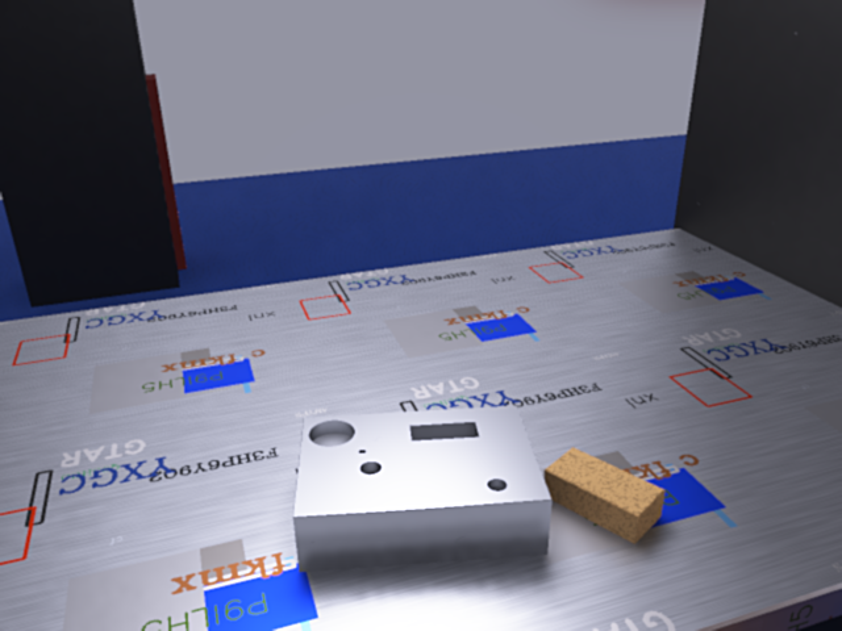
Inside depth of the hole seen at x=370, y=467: 1.0 cm
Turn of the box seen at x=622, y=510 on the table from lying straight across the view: 43°
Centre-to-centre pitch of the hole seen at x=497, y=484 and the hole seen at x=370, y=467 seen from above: 8.7 cm
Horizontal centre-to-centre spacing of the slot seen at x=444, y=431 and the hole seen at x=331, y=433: 8.3 cm
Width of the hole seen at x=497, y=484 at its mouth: 1.3 cm
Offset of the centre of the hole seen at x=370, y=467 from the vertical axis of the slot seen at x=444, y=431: 6.7 cm
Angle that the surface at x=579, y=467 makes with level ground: 0°
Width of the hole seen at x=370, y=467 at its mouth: 1.5 cm
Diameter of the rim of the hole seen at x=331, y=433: 3.4 cm
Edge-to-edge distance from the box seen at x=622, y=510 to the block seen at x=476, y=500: 1.0 cm
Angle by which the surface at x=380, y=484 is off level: 0°
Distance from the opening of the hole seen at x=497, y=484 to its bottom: 0.7 cm
